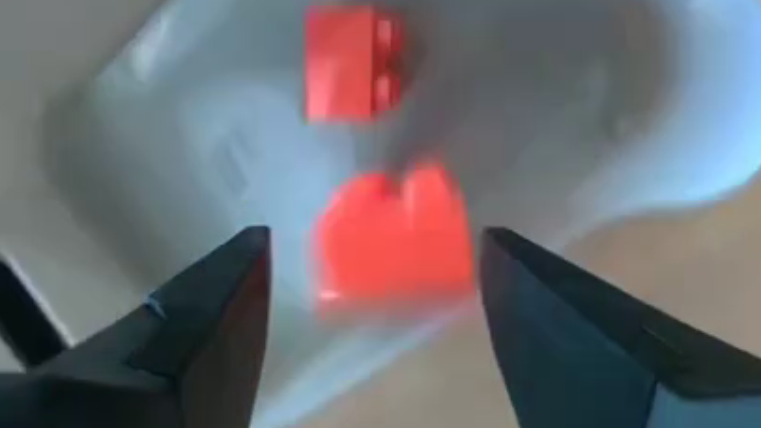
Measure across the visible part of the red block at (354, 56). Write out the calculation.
Real size ≈ 3.2 cm
Edge pixels: (354, 6), (354, 120)
Apparent size = 120 - 6 = 114 px
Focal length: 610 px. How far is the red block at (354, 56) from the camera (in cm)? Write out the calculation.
Depth = focal length · real size / apparent size = 610 · 3.2 / 114 = 17.1 cm
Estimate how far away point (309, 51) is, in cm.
17.2
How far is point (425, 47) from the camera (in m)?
0.194
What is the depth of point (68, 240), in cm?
22.2
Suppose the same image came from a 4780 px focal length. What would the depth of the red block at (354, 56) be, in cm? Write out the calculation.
Depth = focal length · real size / apparent size = 4780 · 3.2 / 114 = 134.2 cm
